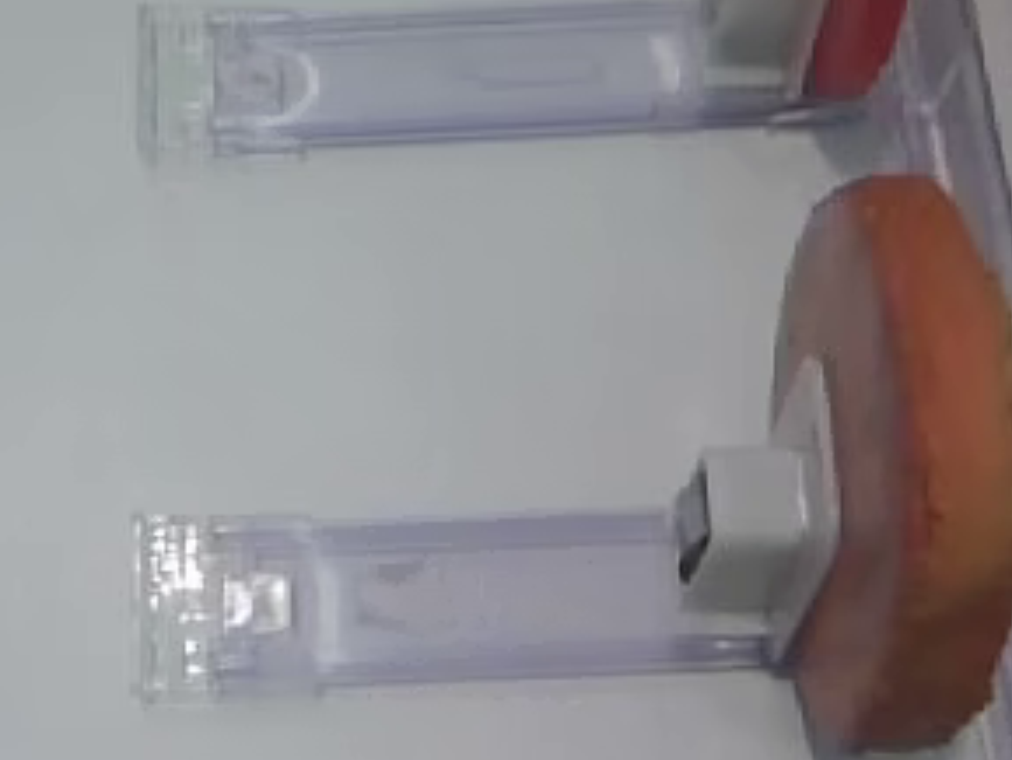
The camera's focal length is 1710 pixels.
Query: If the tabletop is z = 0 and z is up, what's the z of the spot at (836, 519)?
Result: 5.7 centimetres.
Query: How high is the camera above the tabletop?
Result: 32.1 centimetres.
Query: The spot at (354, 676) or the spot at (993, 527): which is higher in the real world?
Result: The spot at (993, 527).
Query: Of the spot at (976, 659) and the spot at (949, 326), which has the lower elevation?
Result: The spot at (976, 659).
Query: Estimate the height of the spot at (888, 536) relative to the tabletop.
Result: 7.9 centimetres.
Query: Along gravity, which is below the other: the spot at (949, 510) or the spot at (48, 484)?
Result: The spot at (48, 484).
